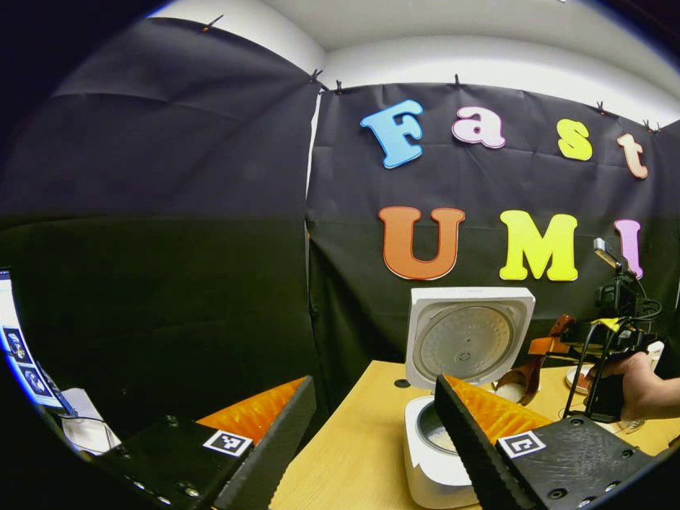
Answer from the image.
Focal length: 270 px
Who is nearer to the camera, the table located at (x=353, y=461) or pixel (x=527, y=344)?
the table located at (x=353, y=461)
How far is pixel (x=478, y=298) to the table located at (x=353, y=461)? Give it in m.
roughly 0.413 metres
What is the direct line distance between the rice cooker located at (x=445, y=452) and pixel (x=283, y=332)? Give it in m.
roughly 0.725 metres
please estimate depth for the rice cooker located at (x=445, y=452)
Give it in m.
roughly 0.236 metres
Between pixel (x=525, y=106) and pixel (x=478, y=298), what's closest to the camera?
pixel (x=478, y=298)
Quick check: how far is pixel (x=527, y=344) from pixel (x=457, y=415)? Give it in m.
roughly 0.954 metres
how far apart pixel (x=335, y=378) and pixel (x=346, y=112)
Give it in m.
roughly 1.274 metres
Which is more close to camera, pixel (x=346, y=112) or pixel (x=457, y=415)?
pixel (x=457, y=415)
